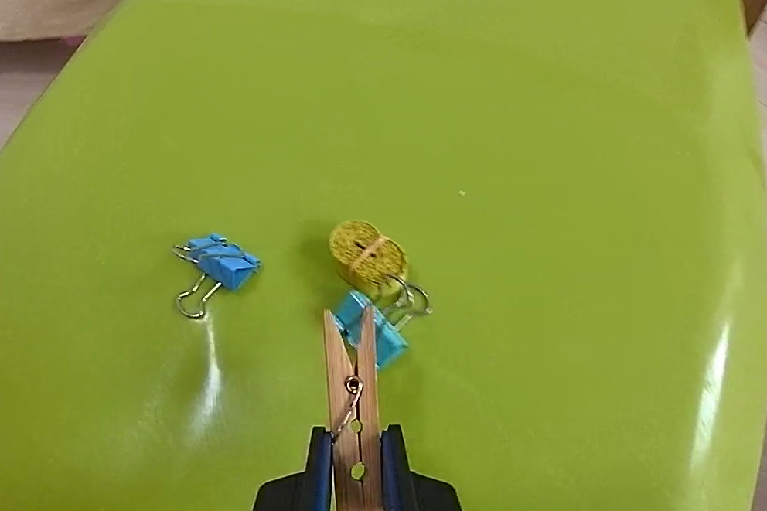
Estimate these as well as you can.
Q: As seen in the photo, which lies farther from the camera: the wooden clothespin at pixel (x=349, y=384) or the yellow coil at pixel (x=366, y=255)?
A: Of the wooden clothespin at pixel (x=349, y=384) and the yellow coil at pixel (x=366, y=255), the more distant from the viewpoint is the yellow coil.
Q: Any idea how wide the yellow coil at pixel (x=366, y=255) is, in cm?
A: The real width of the yellow coil at pixel (x=366, y=255) is roughly 2.1 centimeters.
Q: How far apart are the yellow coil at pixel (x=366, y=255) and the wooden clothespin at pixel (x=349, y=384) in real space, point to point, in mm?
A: distance from the yellow coil at pixel (x=366, y=255) to the wooden clothespin at pixel (x=349, y=384) is roughly 59 millimeters
